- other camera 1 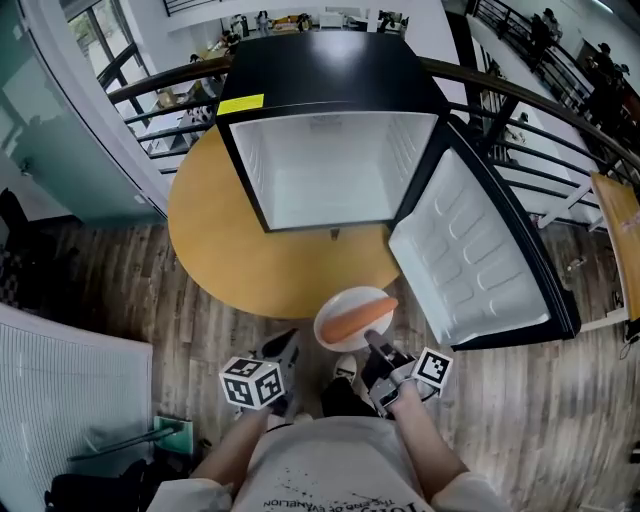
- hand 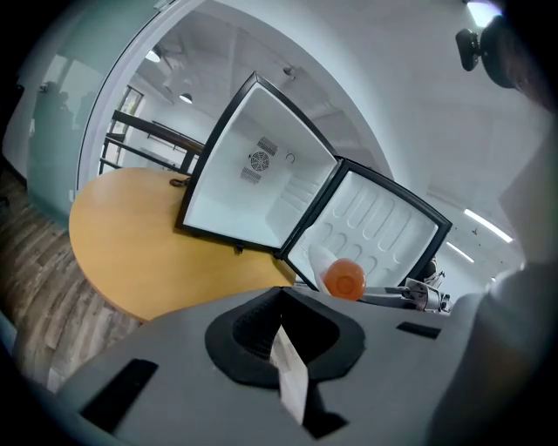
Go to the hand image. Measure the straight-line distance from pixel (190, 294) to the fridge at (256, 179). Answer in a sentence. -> It comes to 496 mm.
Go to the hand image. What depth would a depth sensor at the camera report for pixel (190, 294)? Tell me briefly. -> Close to 224 mm.
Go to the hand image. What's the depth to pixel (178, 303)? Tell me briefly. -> Somewhere near 192 mm.
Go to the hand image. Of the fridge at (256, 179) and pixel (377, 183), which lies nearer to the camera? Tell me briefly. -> Pixel (377, 183), I think.
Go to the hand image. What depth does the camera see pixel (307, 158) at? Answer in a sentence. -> It's roughly 554 mm from the lens.
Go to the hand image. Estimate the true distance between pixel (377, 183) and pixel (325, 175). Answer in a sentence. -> I'd say 186 mm.
